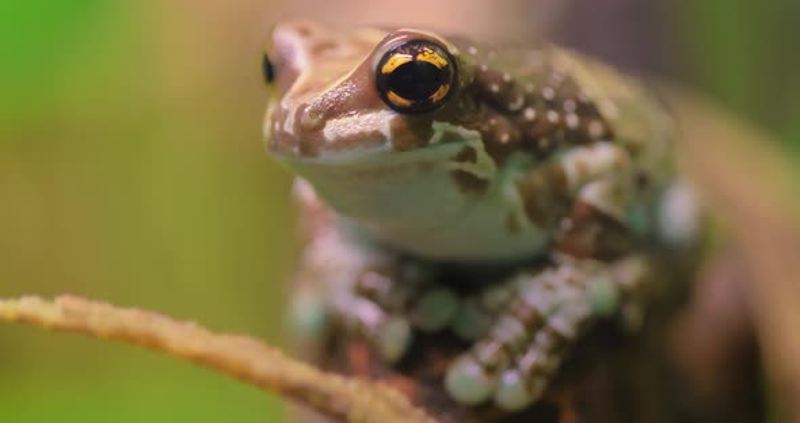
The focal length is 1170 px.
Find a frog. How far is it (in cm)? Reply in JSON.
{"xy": [471, 195], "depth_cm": 9.7}
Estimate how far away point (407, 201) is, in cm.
9.5
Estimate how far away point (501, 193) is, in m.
0.10
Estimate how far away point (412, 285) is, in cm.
10.6
